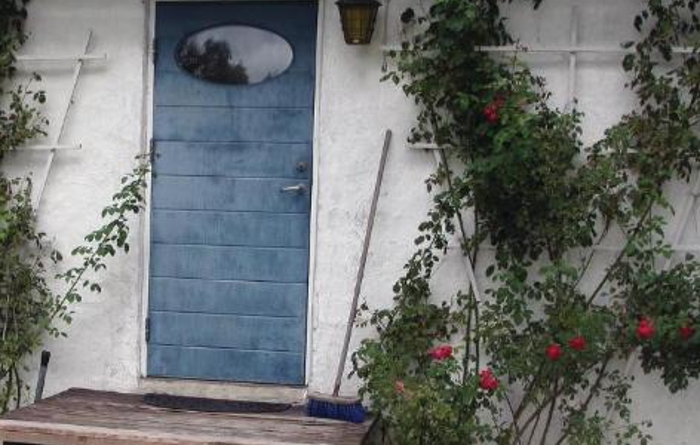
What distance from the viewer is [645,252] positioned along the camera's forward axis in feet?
18.5

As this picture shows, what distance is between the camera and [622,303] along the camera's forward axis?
18.9ft

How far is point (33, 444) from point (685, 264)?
3.11 metres

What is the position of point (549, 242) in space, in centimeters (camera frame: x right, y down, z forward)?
(93, 10, 574)

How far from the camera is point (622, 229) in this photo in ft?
18.9

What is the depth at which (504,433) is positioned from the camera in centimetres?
575

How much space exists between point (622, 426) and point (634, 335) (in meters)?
0.54

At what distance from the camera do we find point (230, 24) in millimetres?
6192

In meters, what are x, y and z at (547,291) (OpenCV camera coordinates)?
(0.92, 0.33, 5.71)

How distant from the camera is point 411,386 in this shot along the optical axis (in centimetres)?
546

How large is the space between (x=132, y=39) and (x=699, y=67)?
9.15 ft

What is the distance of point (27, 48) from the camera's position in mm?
6240

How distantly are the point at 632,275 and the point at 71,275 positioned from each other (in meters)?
2.80

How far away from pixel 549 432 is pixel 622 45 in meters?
1.89

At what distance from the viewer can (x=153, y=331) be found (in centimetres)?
625

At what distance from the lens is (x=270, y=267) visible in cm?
616

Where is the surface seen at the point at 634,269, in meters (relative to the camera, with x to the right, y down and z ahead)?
(1.32, 0.22, 5.76)

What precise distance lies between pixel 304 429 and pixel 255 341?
2.87 ft
